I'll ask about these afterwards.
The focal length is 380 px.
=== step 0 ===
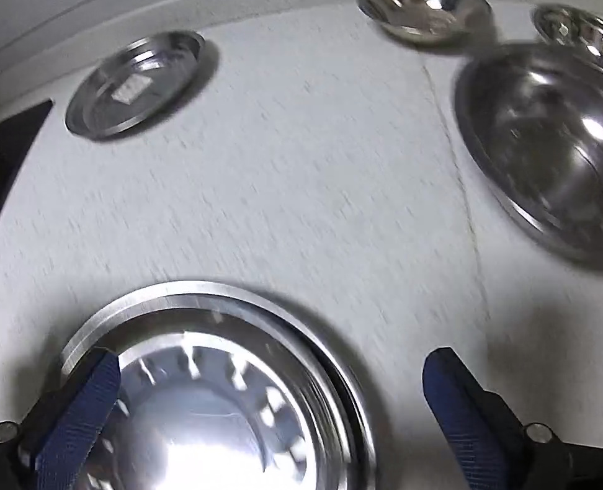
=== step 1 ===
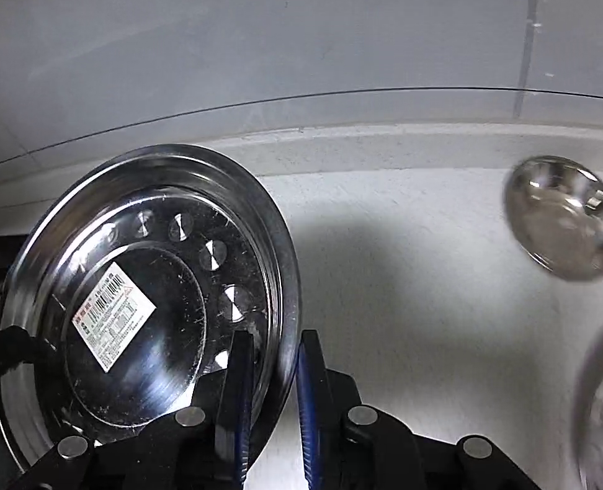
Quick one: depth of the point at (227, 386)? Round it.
3 inches
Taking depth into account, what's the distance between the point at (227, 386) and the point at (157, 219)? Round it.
5 inches
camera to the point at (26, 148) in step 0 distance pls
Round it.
14 inches
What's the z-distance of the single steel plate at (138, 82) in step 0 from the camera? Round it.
15 inches
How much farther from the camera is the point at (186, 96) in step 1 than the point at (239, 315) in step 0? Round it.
6 inches
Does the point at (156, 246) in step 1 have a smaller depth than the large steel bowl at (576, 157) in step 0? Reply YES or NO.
YES
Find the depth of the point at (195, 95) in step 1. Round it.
14 inches
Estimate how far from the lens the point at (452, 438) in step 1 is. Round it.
9 inches
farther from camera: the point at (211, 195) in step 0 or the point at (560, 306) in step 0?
the point at (211, 195) in step 0
